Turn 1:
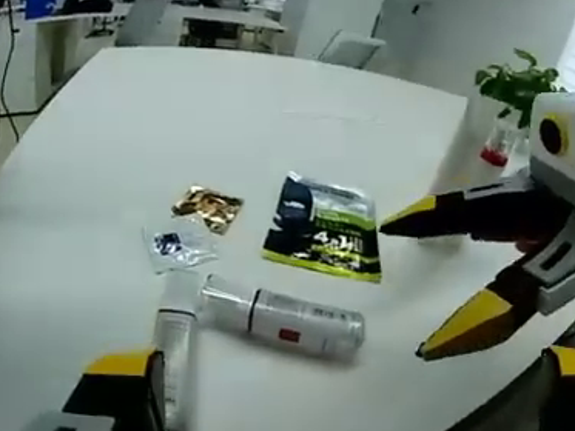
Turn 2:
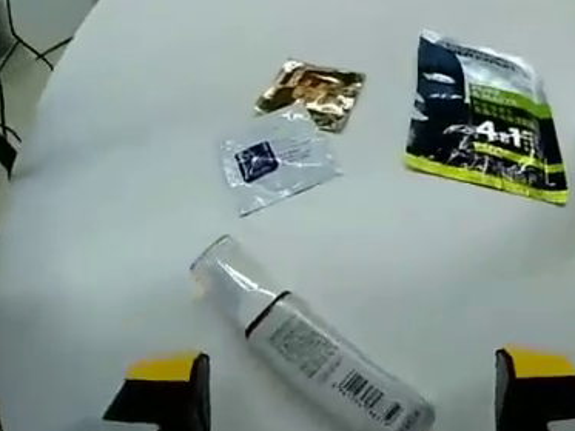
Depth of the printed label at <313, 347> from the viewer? 12 cm.
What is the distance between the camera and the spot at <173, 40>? 29 cm.
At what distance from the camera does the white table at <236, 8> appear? 30 cm.
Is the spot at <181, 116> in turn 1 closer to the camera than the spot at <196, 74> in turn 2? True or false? False.
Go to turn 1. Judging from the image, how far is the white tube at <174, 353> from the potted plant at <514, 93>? 113 cm.
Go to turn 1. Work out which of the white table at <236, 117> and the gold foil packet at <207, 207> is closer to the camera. The gold foil packet.
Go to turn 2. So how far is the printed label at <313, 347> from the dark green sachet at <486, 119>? 19 cm.
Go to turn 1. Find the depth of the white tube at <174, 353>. 19 cm.
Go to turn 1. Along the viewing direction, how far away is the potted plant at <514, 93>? 82 cm.
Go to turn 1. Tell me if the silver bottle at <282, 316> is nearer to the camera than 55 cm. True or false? True.
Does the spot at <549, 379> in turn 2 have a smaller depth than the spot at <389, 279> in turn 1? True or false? True.
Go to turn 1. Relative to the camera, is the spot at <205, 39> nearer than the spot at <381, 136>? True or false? False.
